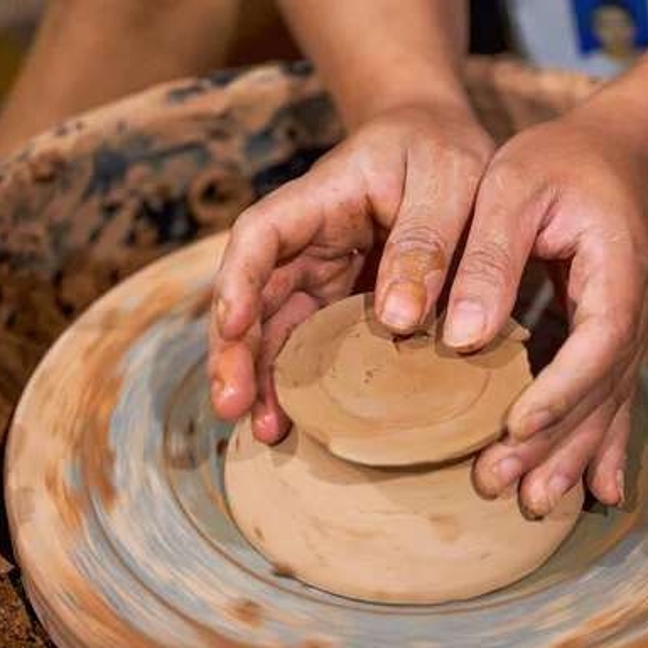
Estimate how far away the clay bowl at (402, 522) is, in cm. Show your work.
Edges: (223, 470), (572, 531)
Actual size ≈ 12.7 cm
Size in pixels = √((572 - 223)² + (531 - 470)²) = 354 px
Focal length ≈ 2000 px
Distance from the camera = focal length × actual size / size in pixels = 2000 × 12.7 / 354 = 71.8 cm
